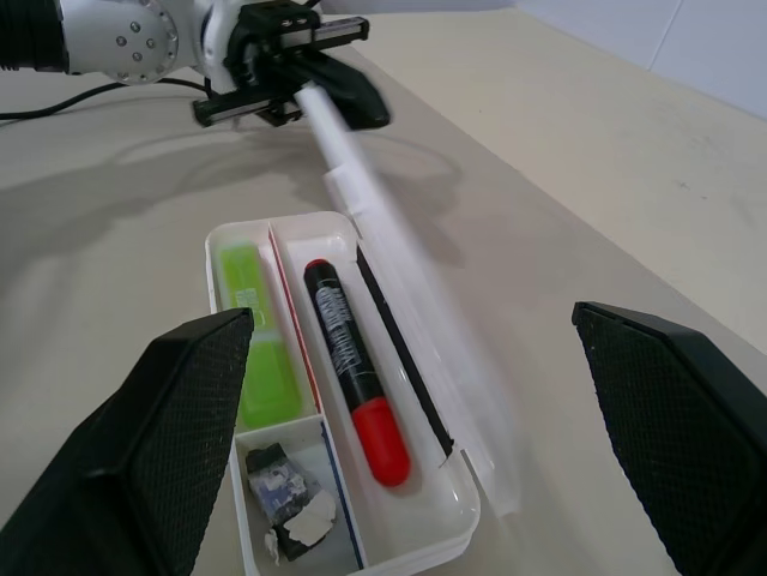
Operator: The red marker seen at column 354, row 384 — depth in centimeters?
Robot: about 22.2 centimetres
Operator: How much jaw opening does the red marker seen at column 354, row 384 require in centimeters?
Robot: about 1.8 centimetres
